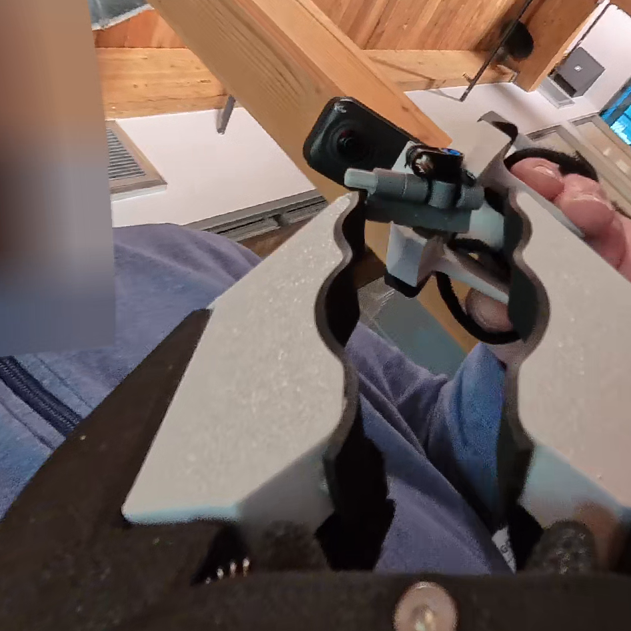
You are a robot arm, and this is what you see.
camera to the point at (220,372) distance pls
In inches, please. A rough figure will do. roughly 3 in
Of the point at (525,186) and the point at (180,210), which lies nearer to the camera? the point at (525,186)
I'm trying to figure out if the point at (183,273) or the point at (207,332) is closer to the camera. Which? the point at (207,332)
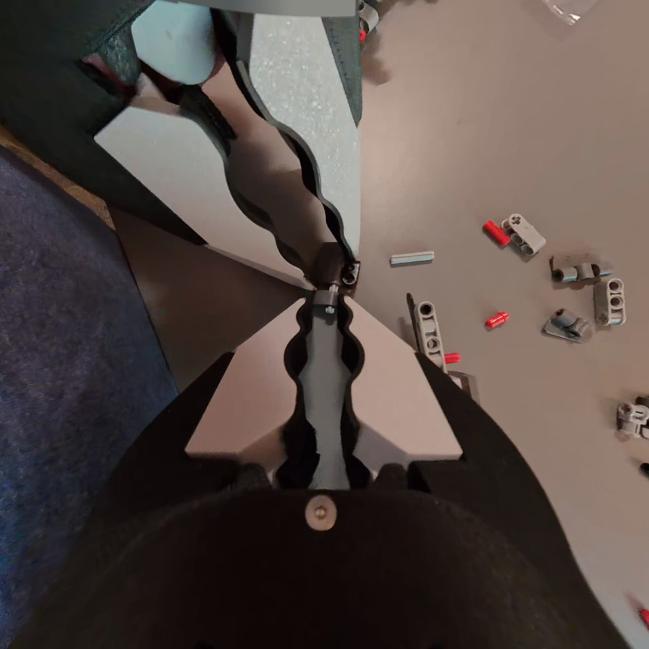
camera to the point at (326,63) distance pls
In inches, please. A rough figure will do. roughly 3 in
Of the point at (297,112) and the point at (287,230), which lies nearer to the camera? the point at (297,112)
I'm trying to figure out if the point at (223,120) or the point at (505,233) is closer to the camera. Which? the point at (223,120)
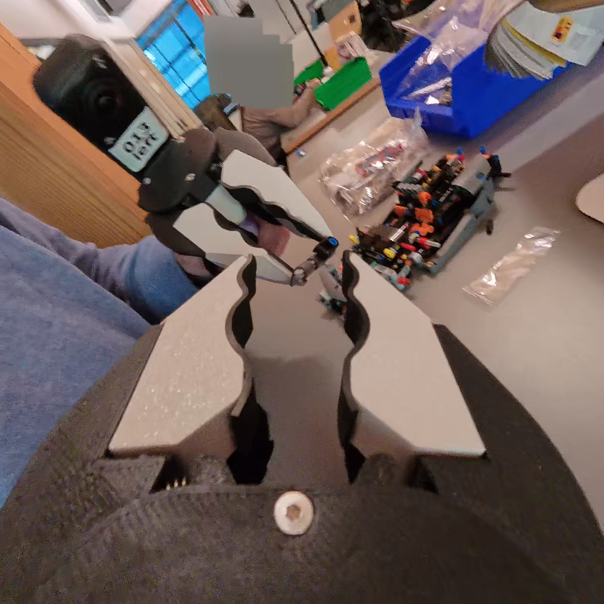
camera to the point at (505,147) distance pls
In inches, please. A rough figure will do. roughly 15 in
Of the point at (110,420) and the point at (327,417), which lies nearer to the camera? the point at (110,420)
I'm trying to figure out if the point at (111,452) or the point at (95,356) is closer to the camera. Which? the point at (111,452)
